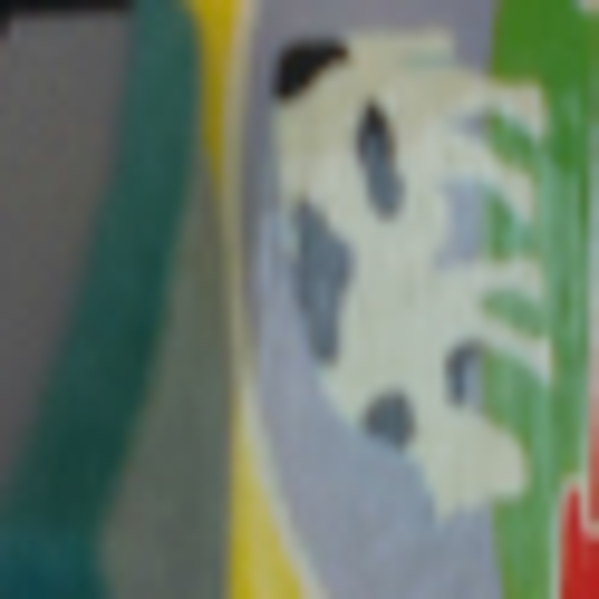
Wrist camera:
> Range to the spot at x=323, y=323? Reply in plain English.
The camera sees the spot at x=323, y=323 at a depth of 8.3 cm.
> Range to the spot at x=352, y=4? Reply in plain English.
The camera sees the spot at x=352, y=4 at a depth of 7.8 cm.
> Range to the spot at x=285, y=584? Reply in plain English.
The camera sees the spot at x=285, y=584 at a depth of 8.9 cm.
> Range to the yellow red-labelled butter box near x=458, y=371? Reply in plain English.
The camera sees the yellow red-labelled butter box near x=458, y=371 at a depth of 8.4 cm.
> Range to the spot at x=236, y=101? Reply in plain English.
The camera sees the spot at x=236, y=101 at a depth of 8.0 cm.
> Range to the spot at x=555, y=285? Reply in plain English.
The camera sees the spot at x=555, y=285 at a depth of 8.1 cm.
